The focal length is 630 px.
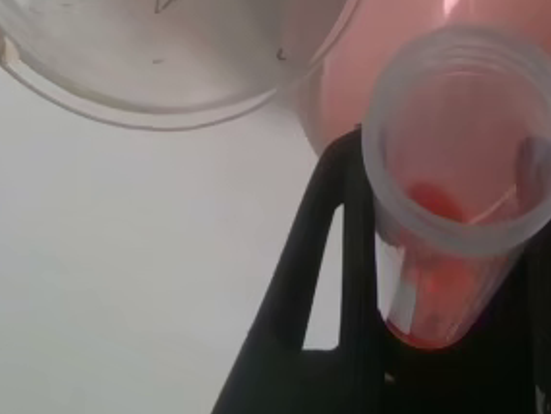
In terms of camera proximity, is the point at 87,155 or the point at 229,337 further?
the point at 229,337

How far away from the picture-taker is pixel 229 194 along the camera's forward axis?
0.282 m

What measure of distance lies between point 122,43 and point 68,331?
12.5 cm

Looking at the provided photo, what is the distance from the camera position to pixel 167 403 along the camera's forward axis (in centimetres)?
33.4

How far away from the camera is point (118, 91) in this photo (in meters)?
0.235

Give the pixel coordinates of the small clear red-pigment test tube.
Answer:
(463,196)

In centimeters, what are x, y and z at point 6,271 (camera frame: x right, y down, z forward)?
(-9.6, 2.3, 25.2)

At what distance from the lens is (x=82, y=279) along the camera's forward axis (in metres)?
0.270

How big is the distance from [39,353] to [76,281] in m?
0.036

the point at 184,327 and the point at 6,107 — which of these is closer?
the point at 6,107

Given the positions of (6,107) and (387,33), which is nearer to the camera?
(6,107)

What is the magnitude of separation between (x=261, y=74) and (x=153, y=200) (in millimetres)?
66

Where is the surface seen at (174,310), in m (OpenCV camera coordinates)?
(-0.044, 0.047, 0.303)

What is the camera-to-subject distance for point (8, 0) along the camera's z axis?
204 mm

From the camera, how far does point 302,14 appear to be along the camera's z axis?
0.215m

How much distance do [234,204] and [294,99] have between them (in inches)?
2.11

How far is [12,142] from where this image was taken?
8.95 inches

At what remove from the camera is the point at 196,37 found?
23.6 centimetres
